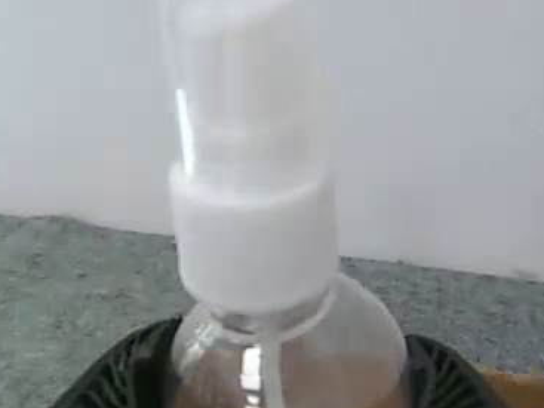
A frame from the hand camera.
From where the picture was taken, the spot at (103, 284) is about 0.414 m away.
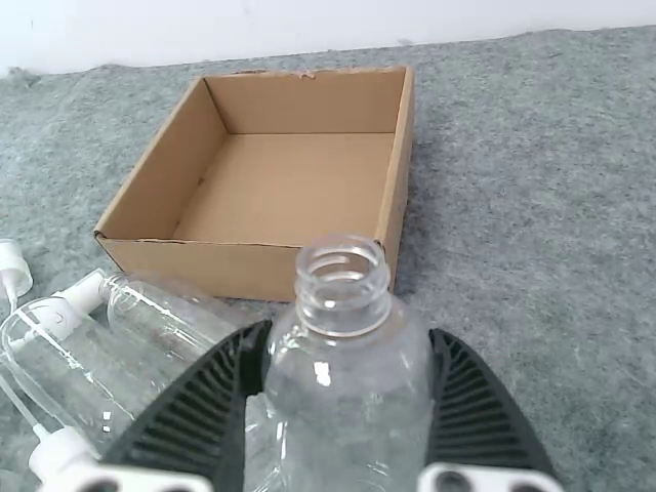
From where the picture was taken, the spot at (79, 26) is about 0.493 m away.
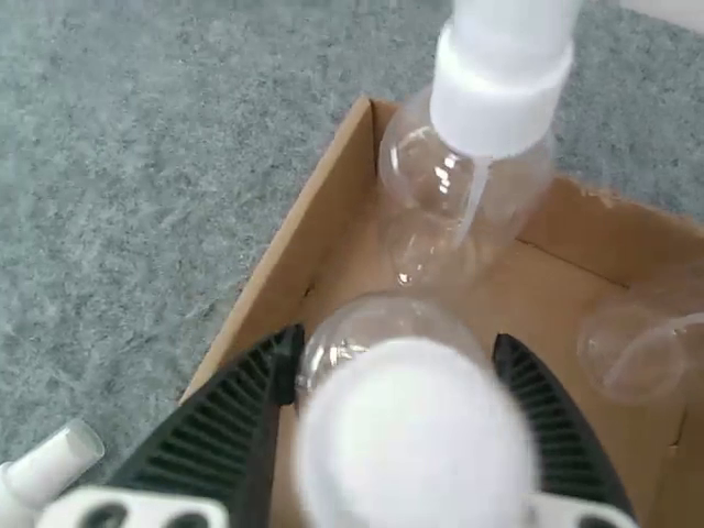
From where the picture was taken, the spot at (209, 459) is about 0.090 m away.
